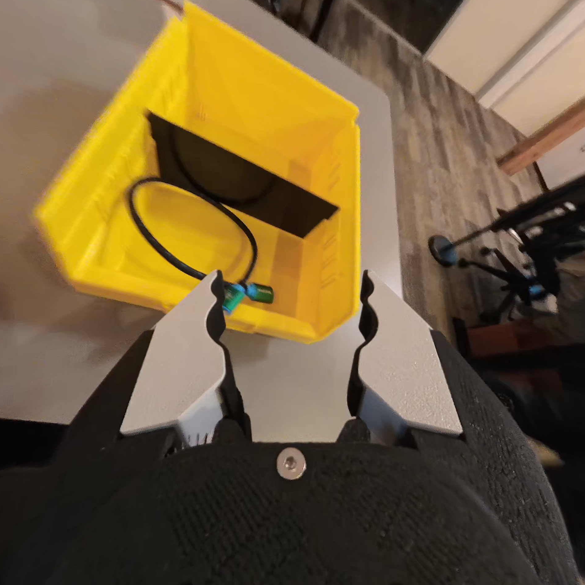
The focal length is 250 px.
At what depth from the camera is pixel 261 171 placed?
24.5 cm

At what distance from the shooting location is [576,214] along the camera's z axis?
4.341ft

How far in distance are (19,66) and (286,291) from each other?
0.38m

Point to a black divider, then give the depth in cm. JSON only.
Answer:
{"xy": [253, 194], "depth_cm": 27.5}

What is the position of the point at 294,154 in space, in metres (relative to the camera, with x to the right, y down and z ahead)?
(0.003, -0.209, 0.373)

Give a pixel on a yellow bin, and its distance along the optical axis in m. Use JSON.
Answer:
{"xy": [349, 220], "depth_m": 0.252}

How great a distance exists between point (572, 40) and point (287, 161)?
182.82 inches

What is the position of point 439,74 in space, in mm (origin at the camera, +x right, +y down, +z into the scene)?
(1870, -2767, 3118)

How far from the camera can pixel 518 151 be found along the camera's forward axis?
263.7 centimetres

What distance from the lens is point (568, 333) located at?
3.929 ft

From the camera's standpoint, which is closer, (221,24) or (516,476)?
(516,476)

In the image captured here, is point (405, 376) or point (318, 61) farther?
point (318, 61)

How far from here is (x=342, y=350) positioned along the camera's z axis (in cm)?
30.3

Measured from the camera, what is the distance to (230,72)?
291 mm

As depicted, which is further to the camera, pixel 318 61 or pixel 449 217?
pixel 449 217

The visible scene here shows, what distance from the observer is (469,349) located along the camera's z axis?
1447 millimetres

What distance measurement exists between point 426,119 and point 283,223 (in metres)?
3.03

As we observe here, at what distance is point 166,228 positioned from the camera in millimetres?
266

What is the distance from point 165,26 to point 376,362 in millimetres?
569

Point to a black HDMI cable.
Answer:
(250,239)
